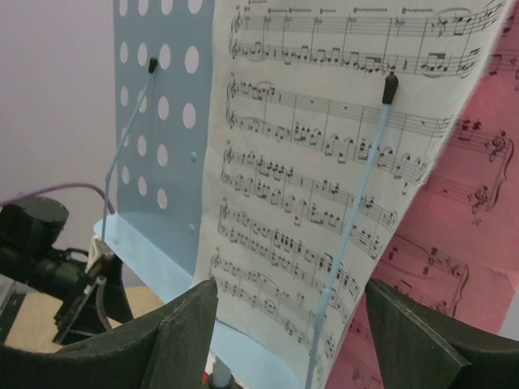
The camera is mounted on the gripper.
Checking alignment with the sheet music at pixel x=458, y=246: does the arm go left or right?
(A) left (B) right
B
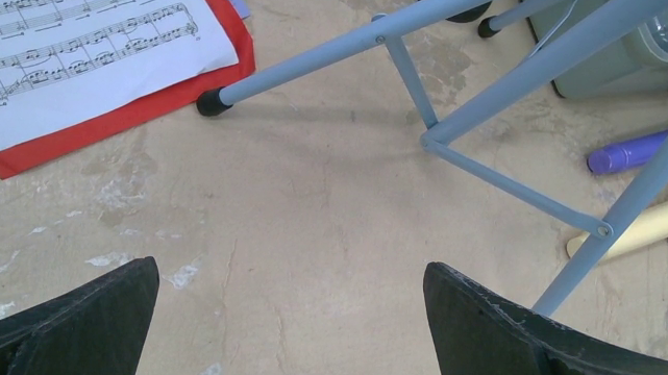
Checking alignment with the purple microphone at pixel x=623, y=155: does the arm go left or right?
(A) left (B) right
B
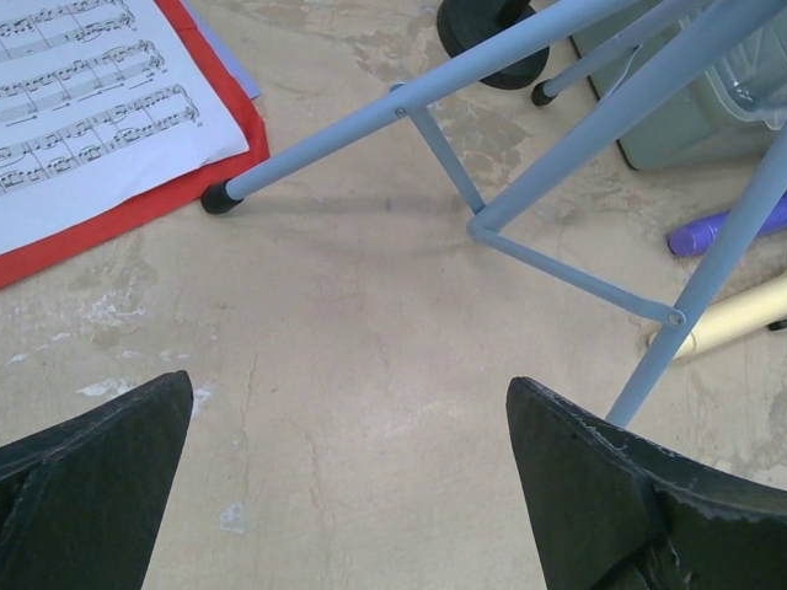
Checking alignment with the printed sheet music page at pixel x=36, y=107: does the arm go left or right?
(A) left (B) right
A
